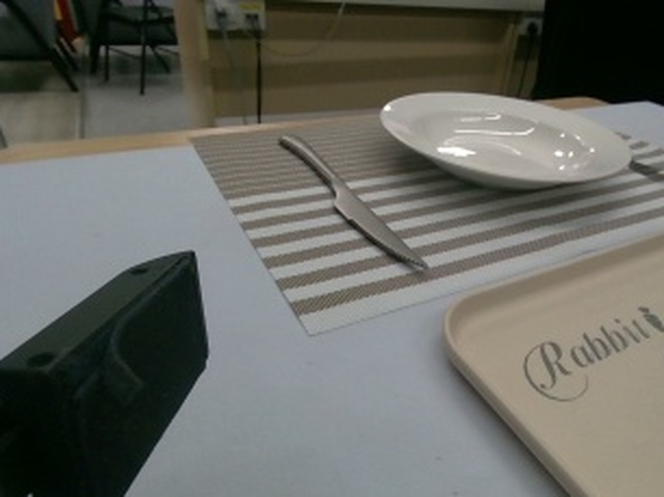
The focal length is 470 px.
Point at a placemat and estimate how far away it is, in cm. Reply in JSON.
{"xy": [489, 233], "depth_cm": 32.5}
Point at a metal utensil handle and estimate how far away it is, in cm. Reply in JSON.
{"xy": [291, 142], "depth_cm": 42.3}
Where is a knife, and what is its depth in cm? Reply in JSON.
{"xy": [352, 209], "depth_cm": 32.7}
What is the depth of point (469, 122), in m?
0.467
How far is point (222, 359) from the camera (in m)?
0.210
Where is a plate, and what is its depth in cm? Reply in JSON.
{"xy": [506, 142], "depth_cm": 46.1}
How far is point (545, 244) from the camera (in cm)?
32.0
